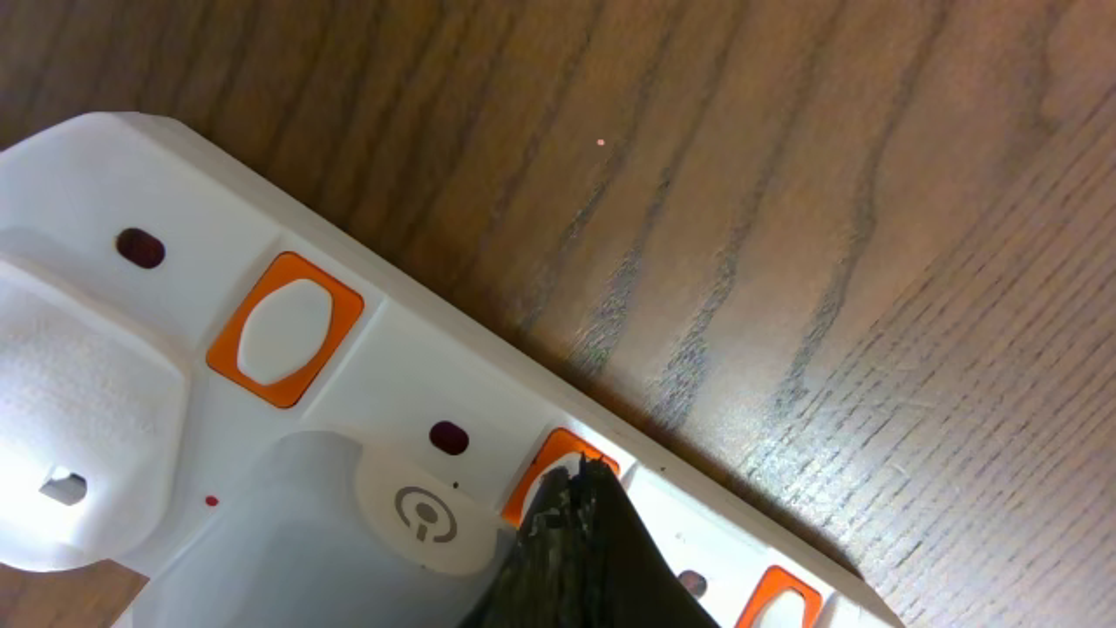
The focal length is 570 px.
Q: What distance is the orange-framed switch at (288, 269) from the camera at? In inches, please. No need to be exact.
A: 4 in
